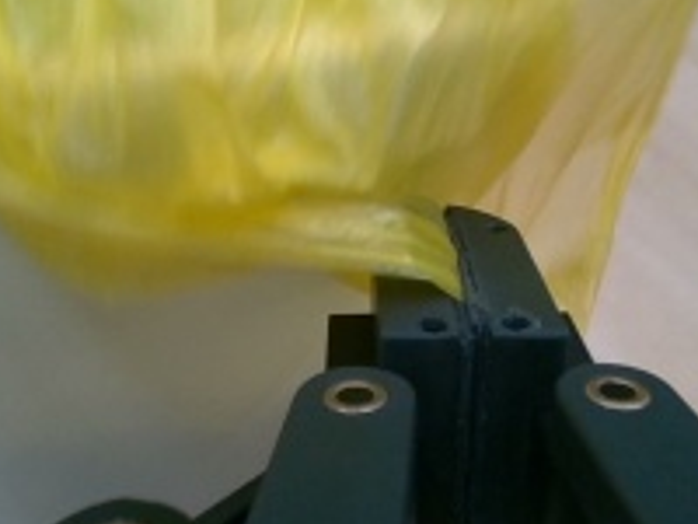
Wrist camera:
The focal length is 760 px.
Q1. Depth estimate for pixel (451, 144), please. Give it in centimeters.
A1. 14.8 cm, roughly.

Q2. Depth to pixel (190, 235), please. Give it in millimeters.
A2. Approximately 137 mm.

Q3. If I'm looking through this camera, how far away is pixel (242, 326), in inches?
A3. Estimated at 9.4 in.

